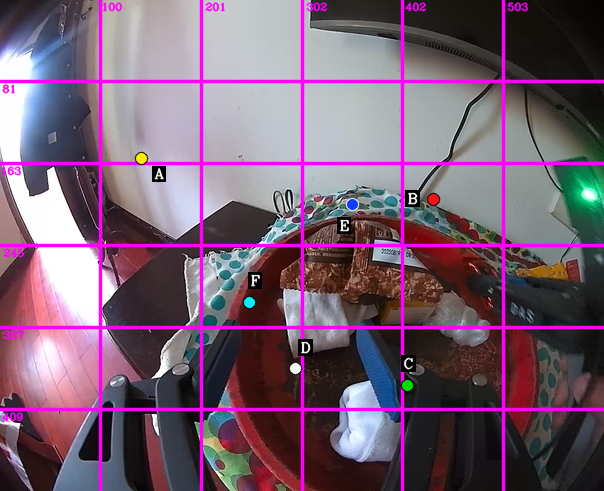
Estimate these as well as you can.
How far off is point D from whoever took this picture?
about 0.179m
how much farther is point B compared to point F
about 0.195m
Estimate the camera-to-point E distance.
about 0.371m
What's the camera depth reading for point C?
about 0.065m
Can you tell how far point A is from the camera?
about 0.832m
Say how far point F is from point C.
about 0.151m
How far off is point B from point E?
about 0.177m
